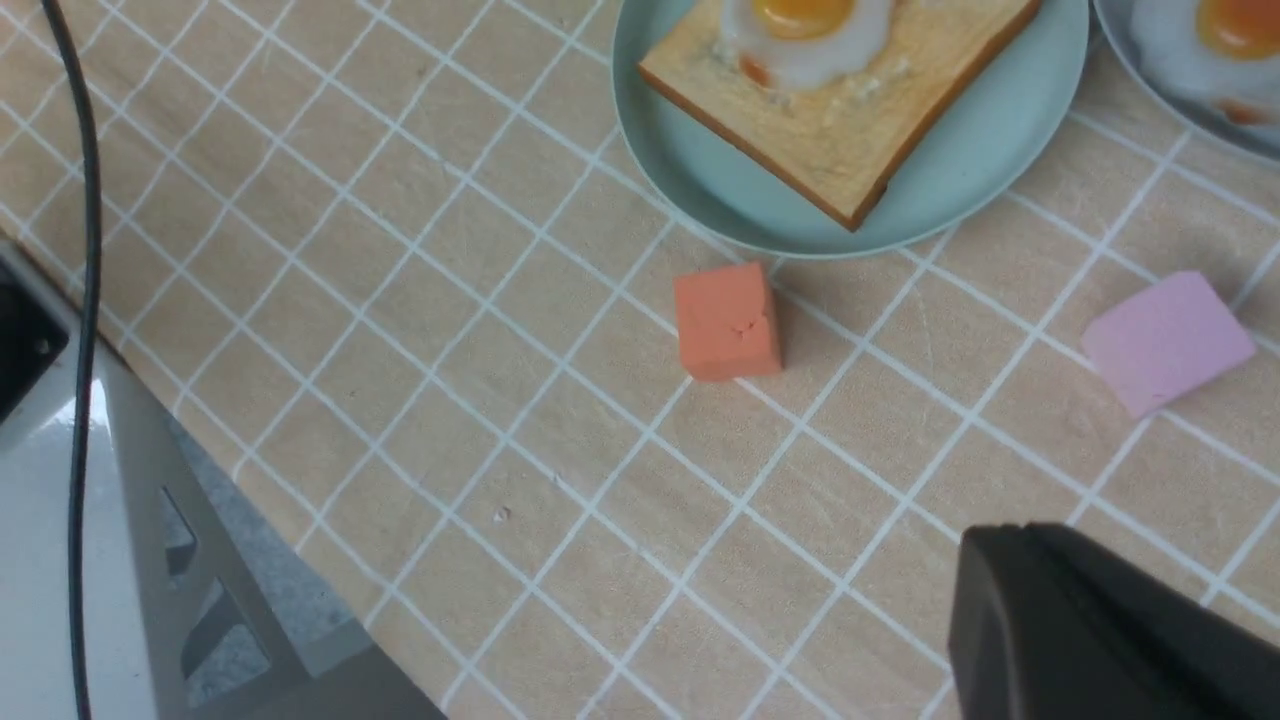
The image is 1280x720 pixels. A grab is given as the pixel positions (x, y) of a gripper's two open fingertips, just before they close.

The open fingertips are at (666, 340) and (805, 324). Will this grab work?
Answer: Yes

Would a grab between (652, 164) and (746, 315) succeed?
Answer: No

